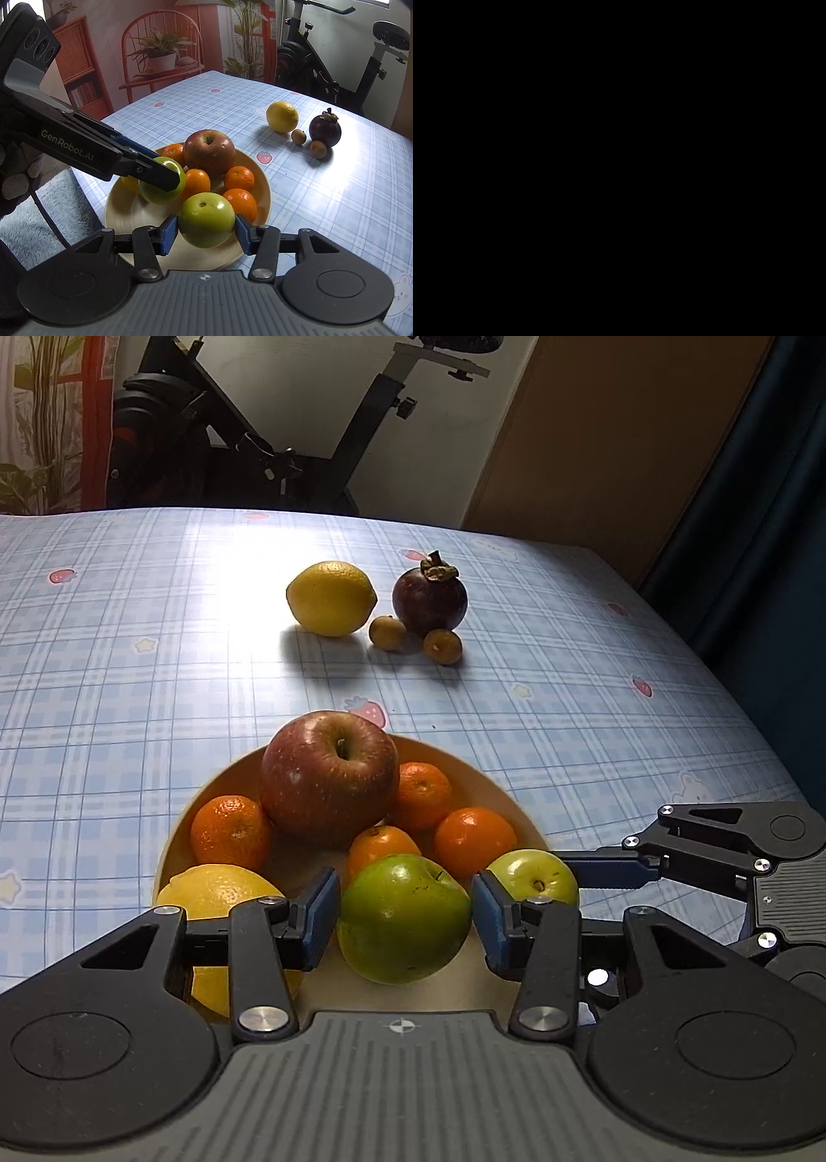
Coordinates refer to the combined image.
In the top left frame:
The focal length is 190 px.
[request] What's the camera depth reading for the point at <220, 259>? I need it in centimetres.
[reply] 17.1 centimetres.
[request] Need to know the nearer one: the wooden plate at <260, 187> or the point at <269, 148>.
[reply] The wooden plate at <260, 187>.
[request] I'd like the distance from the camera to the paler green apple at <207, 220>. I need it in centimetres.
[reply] 12.3 centimetres.
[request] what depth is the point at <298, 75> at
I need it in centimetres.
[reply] 101.4 centimetres.
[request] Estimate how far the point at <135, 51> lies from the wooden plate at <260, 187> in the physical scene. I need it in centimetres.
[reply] 89.3 centimetres.
